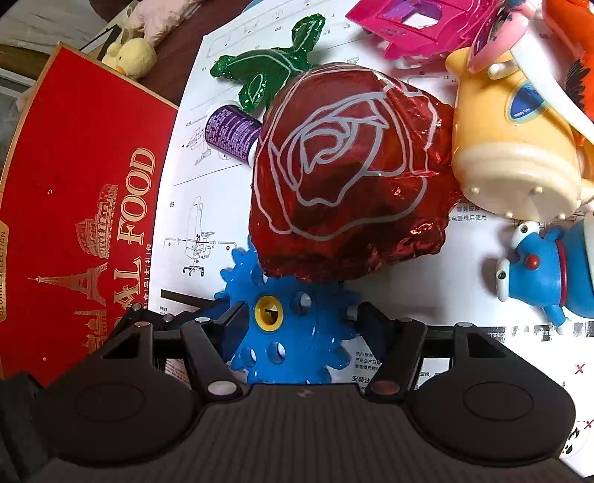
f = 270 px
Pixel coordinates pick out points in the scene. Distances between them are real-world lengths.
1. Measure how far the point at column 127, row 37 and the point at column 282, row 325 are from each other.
0.914 m.
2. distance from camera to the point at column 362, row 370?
0.150 m.
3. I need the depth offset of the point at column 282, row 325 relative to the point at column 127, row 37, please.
-0.365 m.
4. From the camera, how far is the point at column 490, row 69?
0.075 m.
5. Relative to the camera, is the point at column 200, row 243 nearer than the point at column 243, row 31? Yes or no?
Yes.
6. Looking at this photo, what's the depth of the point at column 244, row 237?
0.225 m.
